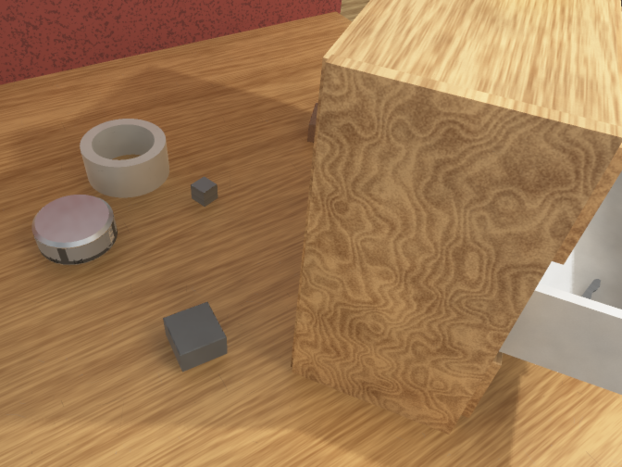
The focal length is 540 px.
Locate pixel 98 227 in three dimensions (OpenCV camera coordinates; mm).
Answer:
(-230, -6, 578)

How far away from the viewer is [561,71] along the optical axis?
305 mm

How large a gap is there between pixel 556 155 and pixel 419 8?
0.142m

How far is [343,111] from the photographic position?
306 mm

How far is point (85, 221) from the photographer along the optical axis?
22.91 inches

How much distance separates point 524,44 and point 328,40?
74.6 centimetres

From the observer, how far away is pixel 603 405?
0.516 metres

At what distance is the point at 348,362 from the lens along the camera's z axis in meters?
0.467

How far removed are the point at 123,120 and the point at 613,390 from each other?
0.614m

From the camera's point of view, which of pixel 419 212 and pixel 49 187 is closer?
pixel 419 212

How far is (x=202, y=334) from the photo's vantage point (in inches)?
19.64

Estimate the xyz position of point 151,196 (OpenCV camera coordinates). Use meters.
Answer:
(-0.201, -0.046, 0.671)

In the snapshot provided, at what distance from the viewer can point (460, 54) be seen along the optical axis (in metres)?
0.311

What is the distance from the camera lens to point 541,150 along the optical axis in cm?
27.8

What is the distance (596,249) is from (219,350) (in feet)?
1.188

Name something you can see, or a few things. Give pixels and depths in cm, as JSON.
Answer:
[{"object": "can", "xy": [75, 229], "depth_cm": 57.3}, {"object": "block", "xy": [195, 335], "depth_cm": 49.8}, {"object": "cube", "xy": [204, 191], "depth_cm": 65.2}]
